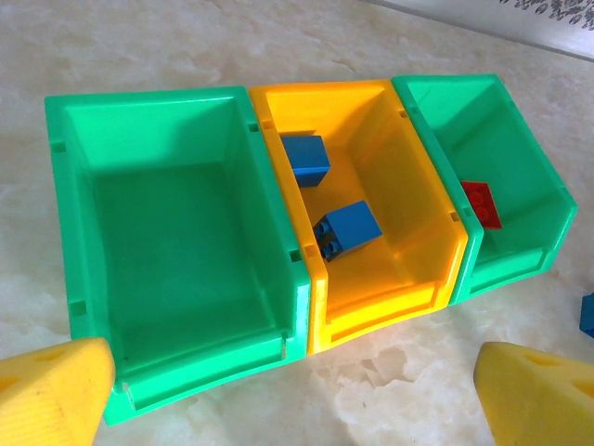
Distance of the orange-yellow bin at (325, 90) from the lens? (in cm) Close to 26.6 centimetres.
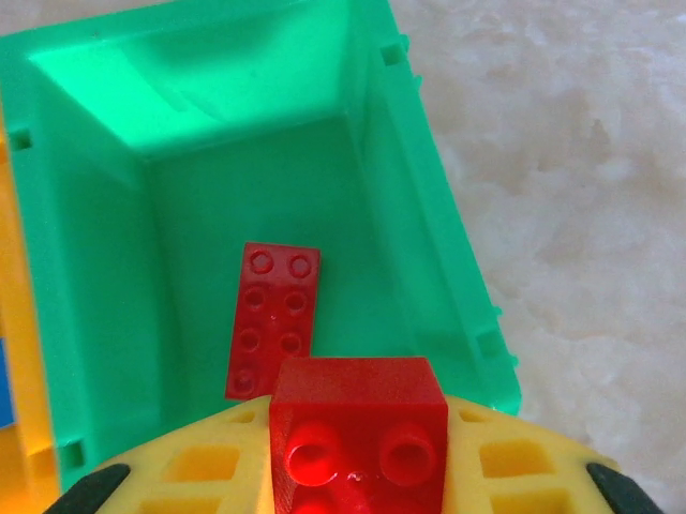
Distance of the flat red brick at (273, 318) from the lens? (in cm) Close to 16.9 centimetres.
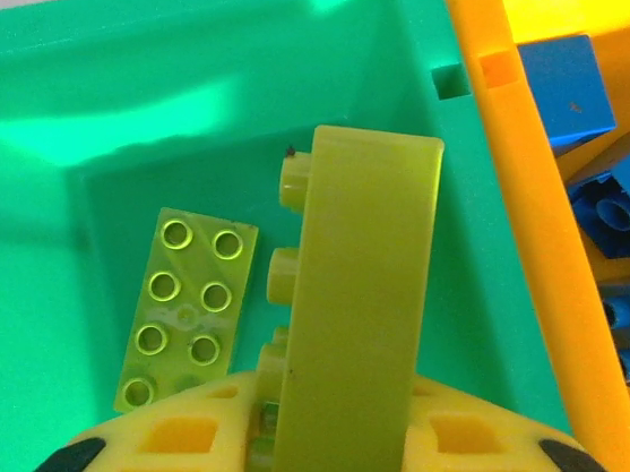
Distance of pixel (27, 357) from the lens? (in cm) Close to 10.6 centimetres.
